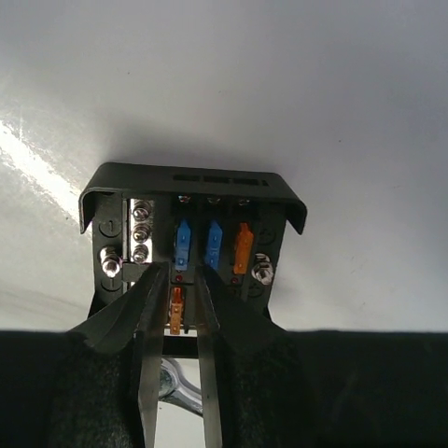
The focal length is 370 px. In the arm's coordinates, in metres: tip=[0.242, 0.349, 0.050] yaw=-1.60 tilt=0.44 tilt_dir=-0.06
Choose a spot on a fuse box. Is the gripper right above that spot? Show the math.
Fuse box: at (189, 177)
Where the gripper would land: (173, 266)
Offset right in the image: about 0.006 m
Offset up in the image: about 0.033 m
Image right, in the arm's axes = (cos(yaw), sin(yaw)) = (cos(-1.60), sin(-1.60)) = (-0.029, -1.000)
Image up, in the arm's axes = (-sin(yaw), cos(yaw)) = (1.000, -0.029)
Move = offset right * image right + offset up * image up = 0.006 * (-0.029, -1.000) + 0.033 * (1.000, -0.029) = (0.033, -0.007) m
New position = tip + move = (0.242, 0.349) + (0.033, -0.007) = (0.275, 0.342) m
Length of the move = sqrt(0.033^2 + (-0.007)^2) = 0.034 m
Lined up (within 0.02 m)? 0.034 >= 0.02, so no
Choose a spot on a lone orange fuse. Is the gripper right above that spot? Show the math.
Lone orange fuse: at (176, 313)
Where the gripper would land: (173, 266)
Offset right in the image: about 0.001 m
Offset up in the image: about -0.023 m
Image right, in the arm's axes = (cos(yaw), sin(yaw)) = (cos(-1.60), sin(-1.60)) = (-0.029, -1.000)
Image up, in the arm's axes = (-sin(yaw), cos(yaw)) = (1.000, -0.029)
Move = offset right * image right + offset up * image up = 0.001 * (-0.029, -1.000) + (-0.023) * (1.000, -0.029) = (-0.023, 0.000) m
New position = tip + move = (0.242, 0.349) + (-0.023, 0.000) = (0.219, 0.349) m
Length of the move = sqrt((-0.023)^2 + 0.000^2) = 0.023 m
Lined up (within 0.02 m)? 0.023 >= 0.02, so no
